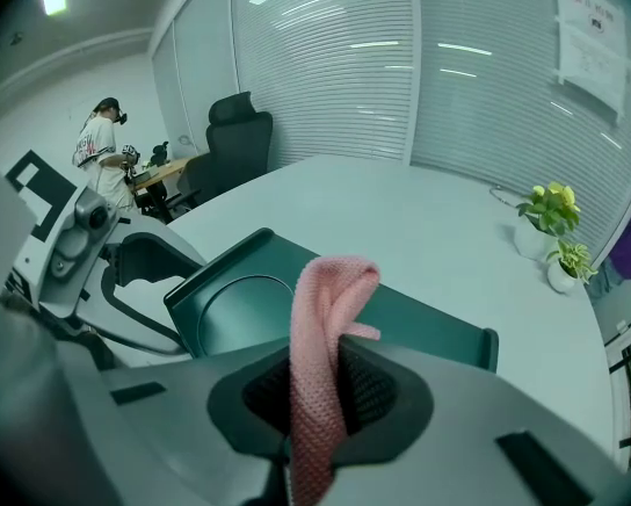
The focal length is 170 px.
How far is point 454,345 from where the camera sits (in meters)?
0.094

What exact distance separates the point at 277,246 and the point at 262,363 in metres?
0.136

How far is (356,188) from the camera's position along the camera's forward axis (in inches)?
17.59

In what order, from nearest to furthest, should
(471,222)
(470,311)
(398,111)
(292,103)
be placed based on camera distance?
1. (470,311)
2. (471,222)
3. (398,111)
4. (292,103)

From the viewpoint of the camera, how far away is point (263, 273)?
0.163m

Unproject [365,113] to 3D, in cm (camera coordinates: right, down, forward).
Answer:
(20.7, -59.5, 60.1)

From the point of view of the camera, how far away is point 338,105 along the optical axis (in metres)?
0.637

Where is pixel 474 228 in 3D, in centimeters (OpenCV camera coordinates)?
(33.5, -4.9, 28.4)

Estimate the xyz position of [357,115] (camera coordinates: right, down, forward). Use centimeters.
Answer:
(17.7, -60.0, 62.5)

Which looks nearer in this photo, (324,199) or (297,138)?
(324,199)

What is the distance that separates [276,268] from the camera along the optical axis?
0.546 feet

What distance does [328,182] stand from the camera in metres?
0.493

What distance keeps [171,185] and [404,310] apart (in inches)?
122.54

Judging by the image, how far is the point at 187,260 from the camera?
15.6 cm

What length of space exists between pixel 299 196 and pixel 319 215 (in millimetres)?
113

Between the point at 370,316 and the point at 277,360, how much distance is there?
3.02 inches

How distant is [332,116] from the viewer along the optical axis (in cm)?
68.7

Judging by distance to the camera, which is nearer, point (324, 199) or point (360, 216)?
point (360, 216)

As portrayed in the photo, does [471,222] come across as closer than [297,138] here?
Yes

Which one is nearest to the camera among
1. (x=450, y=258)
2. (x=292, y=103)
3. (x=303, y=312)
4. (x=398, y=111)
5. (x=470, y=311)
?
(x=303, y=312)

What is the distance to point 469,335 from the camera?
95 mm

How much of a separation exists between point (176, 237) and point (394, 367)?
0.210 metres

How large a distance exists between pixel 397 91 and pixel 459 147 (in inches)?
12.97
